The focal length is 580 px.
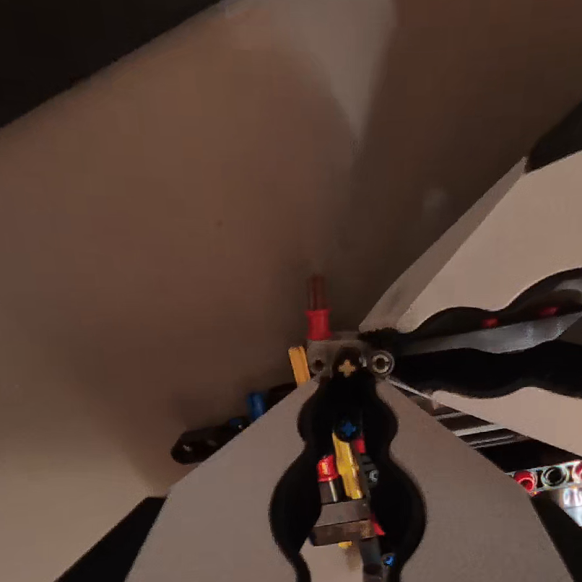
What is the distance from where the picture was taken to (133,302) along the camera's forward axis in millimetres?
177

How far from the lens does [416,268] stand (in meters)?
0.138

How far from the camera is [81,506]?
19.8 cm

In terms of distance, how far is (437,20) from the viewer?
0.498 ft

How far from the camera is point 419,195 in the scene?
0.530ft

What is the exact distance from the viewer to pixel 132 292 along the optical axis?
0.177 m

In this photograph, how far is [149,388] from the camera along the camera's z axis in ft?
0.604

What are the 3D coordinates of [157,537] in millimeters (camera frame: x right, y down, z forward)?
(-20, 37, 83)

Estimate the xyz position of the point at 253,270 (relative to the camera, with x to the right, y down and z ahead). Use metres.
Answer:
(-0.010, -0.004, 0.171)

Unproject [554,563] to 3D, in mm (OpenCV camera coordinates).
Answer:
(37, 38, 72)

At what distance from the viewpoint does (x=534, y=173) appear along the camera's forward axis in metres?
0.105

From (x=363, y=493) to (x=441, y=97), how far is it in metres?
0.110

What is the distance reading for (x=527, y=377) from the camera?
0.119 metres
